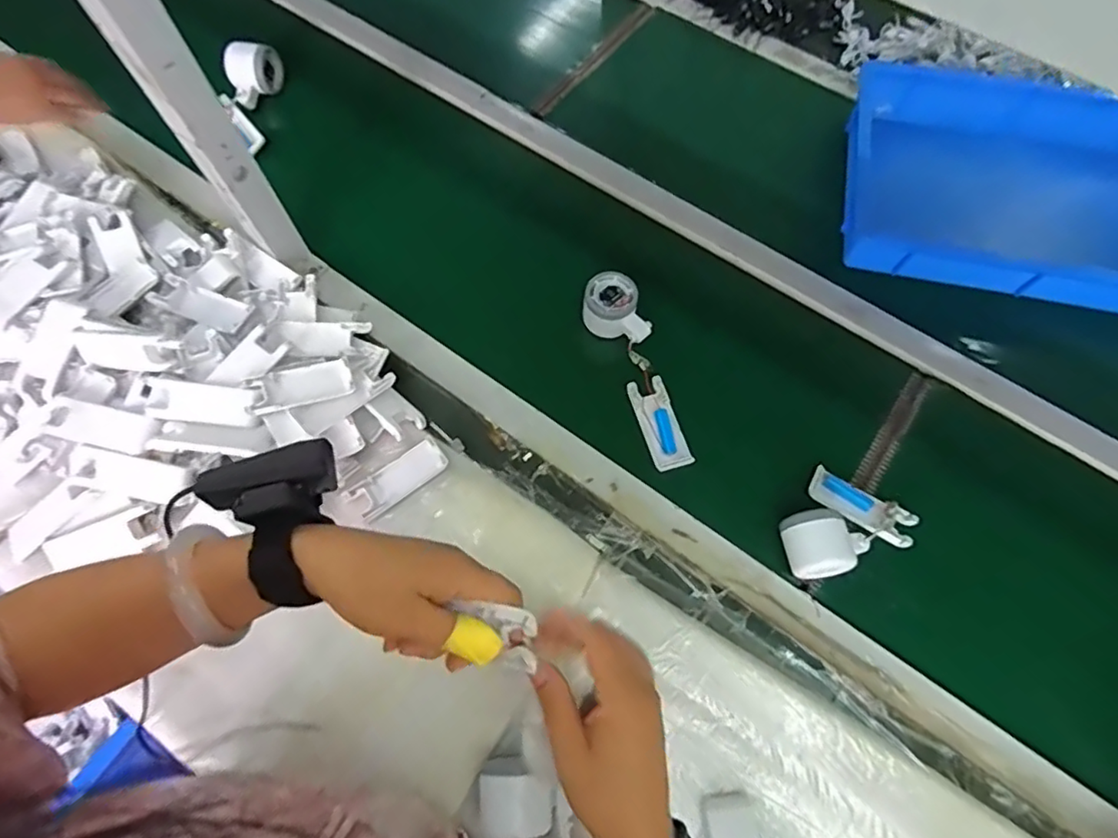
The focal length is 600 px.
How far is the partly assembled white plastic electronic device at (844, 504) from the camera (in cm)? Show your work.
Endpoints: (808, 488), (913, 542)
True span ≈ 11.5 cm
Span in pixels = √((913 − 808)² + (542 − 488)²) = 118 px
Depth = focal length × true span ÷ span in pixels = 600 × 11.5 ÷ 118 = 58.5 cm
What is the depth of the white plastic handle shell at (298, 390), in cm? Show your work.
Endpoints: (255, 407), (353, 385)
True span ≈ 10.2 cm
Span in pixels = √((353 − 255)² + (407 − 385)²) = 100 px
Depth = focal length × true span ÷ span in pixels = 600 × 10.2 ÷ 100 = 61.2 cm
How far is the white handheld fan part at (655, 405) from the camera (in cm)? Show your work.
Endpoints: (599, 272), (674, 469)
True span ≈ 22.8 cm
Span in pixels = √((674 − 599)² + (469 − 272)²) = 211 px
Depth = focal length × true span ÷ span in pixels = 600 × 22.8 ÷ 211 = 64.8 cm
